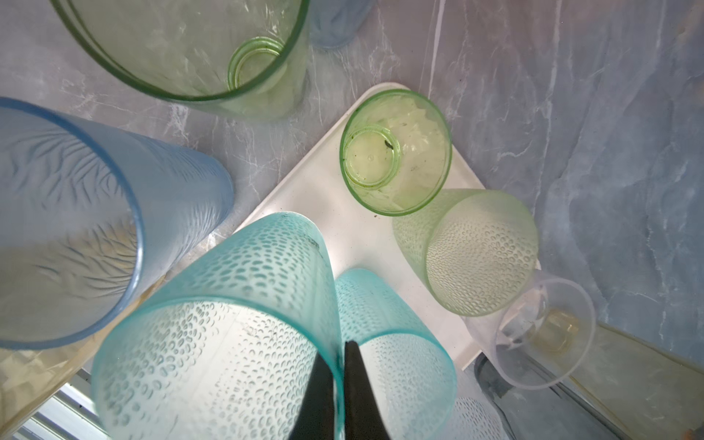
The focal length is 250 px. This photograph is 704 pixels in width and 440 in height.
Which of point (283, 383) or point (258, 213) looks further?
point (258, 213)

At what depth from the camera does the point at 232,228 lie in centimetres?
23.0

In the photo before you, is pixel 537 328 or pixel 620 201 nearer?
pixel 537 328

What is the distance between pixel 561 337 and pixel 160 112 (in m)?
0.376

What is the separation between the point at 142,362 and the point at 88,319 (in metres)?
0.033

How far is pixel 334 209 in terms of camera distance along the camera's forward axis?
236mm

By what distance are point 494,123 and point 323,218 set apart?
0.193 metres

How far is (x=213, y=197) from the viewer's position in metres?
0.172

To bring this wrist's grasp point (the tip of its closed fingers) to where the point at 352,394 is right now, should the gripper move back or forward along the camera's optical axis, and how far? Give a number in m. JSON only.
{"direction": "back", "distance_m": 0.027}

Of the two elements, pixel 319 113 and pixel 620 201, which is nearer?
pixel 319 113

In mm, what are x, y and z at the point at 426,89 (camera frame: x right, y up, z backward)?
(78, 109, -233)

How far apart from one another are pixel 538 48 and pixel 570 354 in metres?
0.258

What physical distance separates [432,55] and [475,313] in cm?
20.9

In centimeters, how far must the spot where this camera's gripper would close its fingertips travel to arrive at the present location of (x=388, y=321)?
5.7

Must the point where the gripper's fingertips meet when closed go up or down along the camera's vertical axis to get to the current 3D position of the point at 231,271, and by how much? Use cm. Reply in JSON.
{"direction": "up", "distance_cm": 3.2}

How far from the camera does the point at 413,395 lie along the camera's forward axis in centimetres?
14.5

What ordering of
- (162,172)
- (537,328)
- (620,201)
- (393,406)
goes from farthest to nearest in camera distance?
(620,201), (537,328), (393,406), (162,172)

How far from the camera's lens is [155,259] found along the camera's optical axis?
100 millimetres

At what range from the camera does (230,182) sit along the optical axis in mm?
218

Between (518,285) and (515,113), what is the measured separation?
174 mm

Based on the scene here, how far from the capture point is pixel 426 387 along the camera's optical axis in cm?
14.5

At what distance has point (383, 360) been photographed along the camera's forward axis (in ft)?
0.452

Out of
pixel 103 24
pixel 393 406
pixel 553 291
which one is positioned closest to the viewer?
pixel 103 24

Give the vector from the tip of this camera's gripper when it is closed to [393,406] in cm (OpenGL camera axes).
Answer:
(3.0, -5.6, -5.0)

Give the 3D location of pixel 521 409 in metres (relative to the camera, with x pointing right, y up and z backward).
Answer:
(0.164, -0.169, -0.227)

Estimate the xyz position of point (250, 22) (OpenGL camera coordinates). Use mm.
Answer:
(-77, 148, -205)

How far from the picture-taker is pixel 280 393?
0.119 metres
